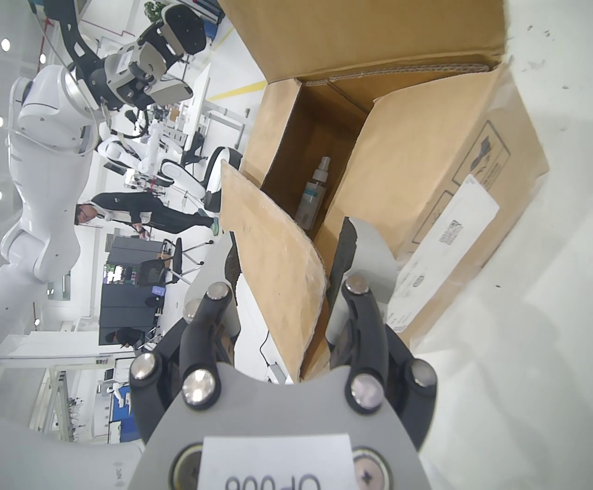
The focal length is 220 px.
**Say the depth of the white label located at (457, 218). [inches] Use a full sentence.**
From the lens, the white label located at (457, 218) is about 5.3 in away.

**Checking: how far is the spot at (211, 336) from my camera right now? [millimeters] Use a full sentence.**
The spot at (211, 336) appears at a camera distance of 70 mm.

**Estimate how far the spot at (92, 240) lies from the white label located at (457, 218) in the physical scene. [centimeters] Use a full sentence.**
In the real scene, the white label located at (457, 218) and the spot at (92, 240) are separated by 696.1 cm, point to point.

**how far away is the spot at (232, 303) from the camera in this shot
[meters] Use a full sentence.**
Relative to the camera, the spot at (232, 303) sits at a depth of 0.083 m.

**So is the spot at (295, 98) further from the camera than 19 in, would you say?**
No

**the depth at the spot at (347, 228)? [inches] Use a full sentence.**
In this image, the depth of the spot at (347, 228) is roughly 4.4 in.

